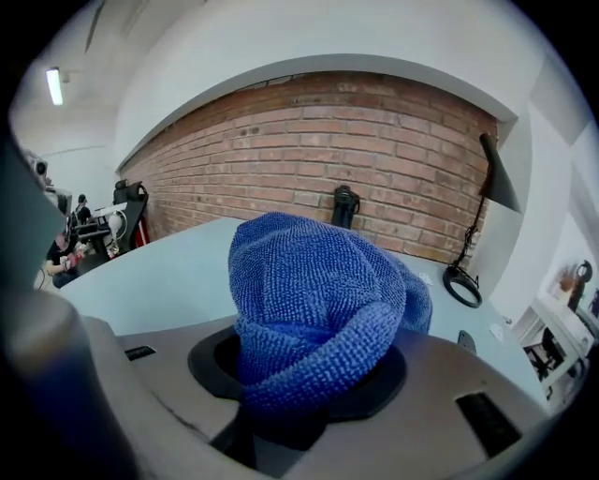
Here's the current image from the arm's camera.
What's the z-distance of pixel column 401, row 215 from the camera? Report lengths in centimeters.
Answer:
about 46.0 cm
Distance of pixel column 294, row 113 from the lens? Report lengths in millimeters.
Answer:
about 467 mm
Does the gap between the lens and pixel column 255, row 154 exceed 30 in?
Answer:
no
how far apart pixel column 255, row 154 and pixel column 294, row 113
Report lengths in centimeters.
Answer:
about 25.0 cm
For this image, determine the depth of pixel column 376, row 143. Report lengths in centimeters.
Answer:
about 41.2 cm
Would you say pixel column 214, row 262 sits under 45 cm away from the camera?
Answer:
yes
